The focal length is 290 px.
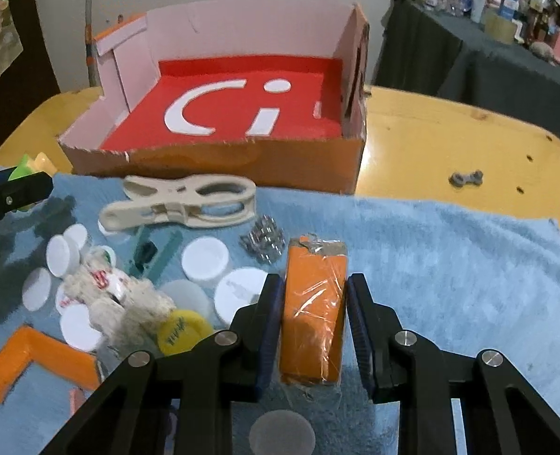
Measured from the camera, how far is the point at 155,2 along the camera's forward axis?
35.12 inches

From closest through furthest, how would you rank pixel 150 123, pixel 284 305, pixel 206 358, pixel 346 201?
pixel 206 358, pixel 284 305, pixel 346 201, pixel 150 123

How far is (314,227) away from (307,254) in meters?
0.074

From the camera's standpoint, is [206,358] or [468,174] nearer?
[206,358]

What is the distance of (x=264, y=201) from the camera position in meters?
0.211

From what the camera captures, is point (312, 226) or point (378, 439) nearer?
point (378, 439)

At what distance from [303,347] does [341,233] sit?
0.337ft

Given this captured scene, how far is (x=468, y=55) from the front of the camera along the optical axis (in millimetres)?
409

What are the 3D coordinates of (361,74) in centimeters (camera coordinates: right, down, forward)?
(6.5, -12.8, 21.1)

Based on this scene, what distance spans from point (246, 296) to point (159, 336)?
0.054 meters

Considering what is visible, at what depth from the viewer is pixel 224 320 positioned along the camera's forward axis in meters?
0.149

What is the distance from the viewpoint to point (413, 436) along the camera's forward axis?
42mm

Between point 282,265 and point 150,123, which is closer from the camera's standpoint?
point 282,265

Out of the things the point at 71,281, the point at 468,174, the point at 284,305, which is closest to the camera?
the point at 284,305

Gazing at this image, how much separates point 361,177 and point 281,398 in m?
0.179

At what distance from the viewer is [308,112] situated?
28.3 centimetres

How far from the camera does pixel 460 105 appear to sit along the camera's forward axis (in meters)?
0.321

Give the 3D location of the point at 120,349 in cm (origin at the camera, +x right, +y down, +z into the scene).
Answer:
(-8.2, 6.2, 12.1)

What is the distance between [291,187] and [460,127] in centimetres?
23.5

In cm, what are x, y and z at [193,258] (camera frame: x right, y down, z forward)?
(-5.4, 1.9, 17.4)

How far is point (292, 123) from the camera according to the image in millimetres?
268

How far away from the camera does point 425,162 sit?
0.805 ft

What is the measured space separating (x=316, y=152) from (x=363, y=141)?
0.105ft
